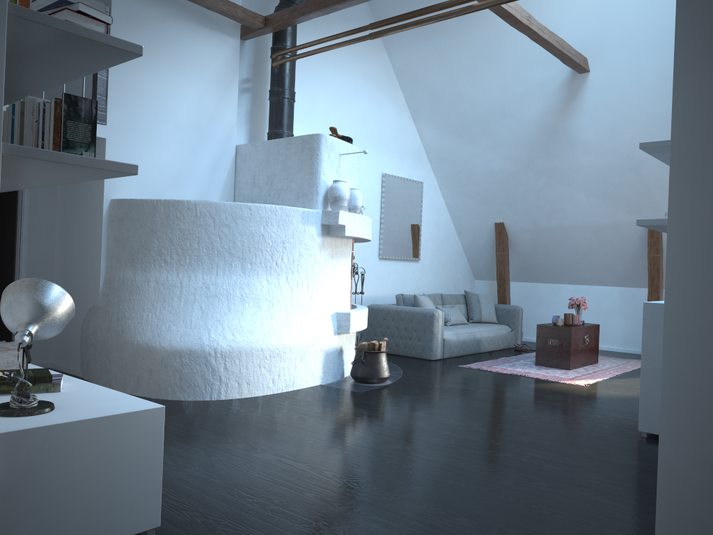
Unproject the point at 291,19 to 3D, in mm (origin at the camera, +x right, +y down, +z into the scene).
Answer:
(-640, -2440, 6071)

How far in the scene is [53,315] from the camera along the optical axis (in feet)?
7.52

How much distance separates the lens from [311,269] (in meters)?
5.61

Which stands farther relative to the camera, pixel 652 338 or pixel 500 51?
pixel 500 51

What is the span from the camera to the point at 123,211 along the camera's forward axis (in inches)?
210

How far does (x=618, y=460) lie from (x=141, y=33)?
16.9 ft

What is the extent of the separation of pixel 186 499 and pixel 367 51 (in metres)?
6.83

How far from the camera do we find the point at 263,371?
5.06 metres

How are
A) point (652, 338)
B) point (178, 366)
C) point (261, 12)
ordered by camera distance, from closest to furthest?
point (652, 338), point (178, 366), point (261, 12)

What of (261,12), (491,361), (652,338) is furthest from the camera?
(491,361)

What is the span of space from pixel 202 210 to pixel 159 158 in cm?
96

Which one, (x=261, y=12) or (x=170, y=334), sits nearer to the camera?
(x=170, y=334)

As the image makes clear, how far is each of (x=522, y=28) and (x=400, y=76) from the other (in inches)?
114

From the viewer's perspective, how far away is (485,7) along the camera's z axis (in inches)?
190

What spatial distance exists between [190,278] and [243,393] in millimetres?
1052

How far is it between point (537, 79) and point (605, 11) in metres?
1.13

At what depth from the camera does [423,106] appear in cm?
886

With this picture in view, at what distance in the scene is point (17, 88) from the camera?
281 centimetres

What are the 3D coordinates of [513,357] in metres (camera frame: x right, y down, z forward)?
(2.02, 1.16, 7.94)

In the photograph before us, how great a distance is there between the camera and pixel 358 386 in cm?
565

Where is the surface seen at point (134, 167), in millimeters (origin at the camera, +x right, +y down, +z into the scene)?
(-820, -369, 2282)

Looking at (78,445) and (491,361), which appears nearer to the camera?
(78,445)

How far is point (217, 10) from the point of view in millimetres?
5958
